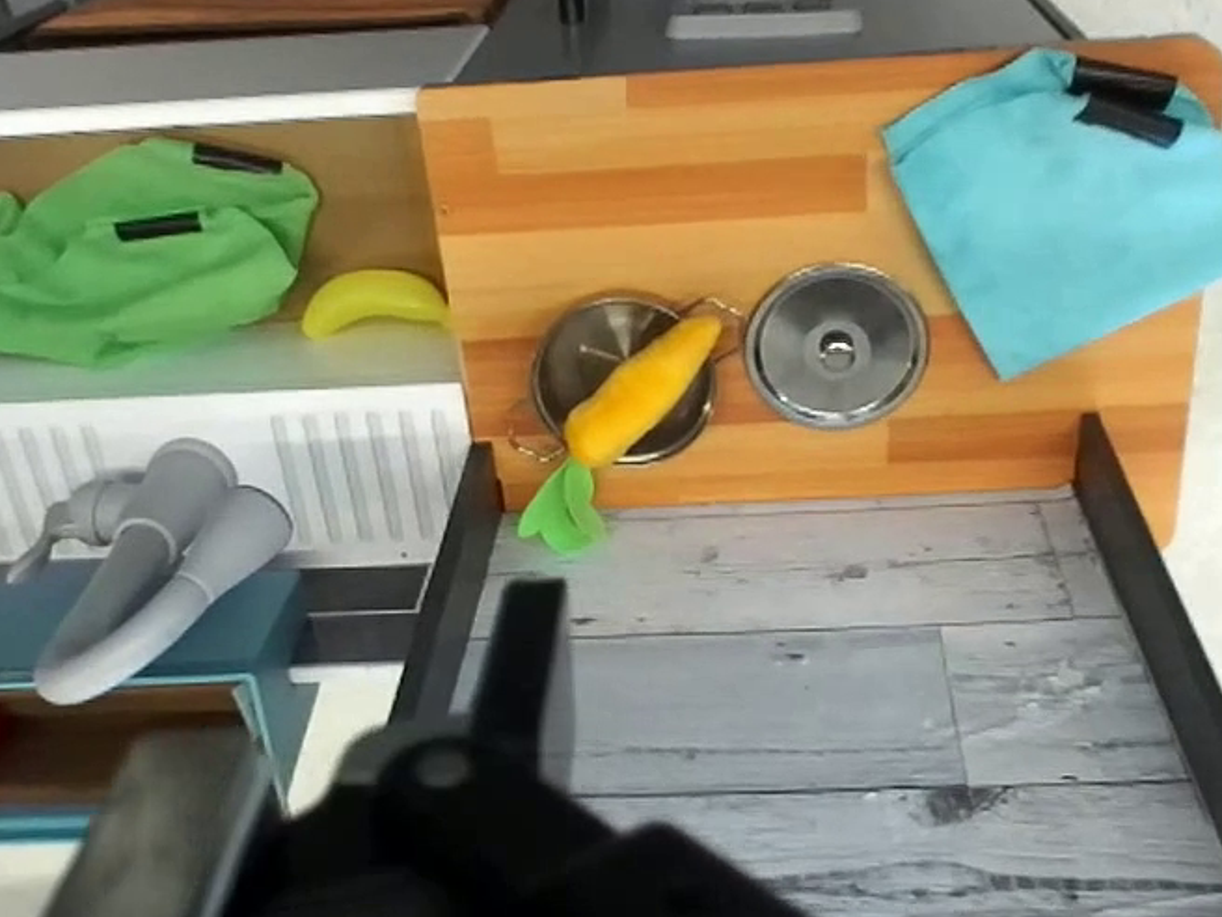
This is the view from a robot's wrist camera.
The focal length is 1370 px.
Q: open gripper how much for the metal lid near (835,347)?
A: It measures about 9.6 centimeters.
